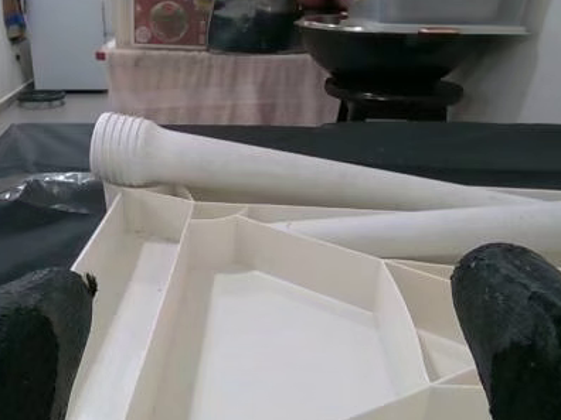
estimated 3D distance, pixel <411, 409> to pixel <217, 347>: 9 centimetres
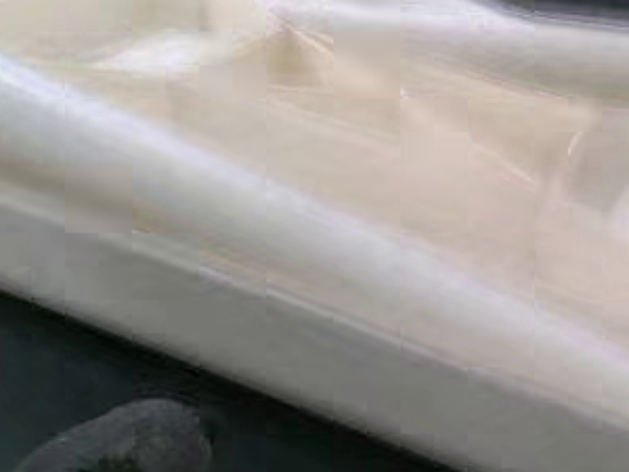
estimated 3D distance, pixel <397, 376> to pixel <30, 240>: 10 centimetres
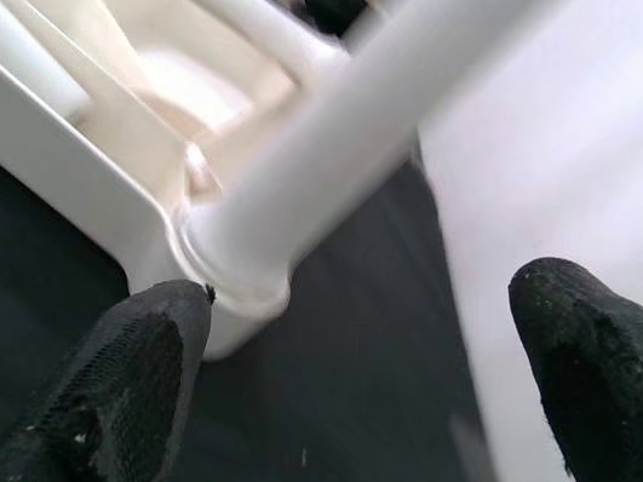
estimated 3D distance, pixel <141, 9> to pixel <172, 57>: 4 centimetres
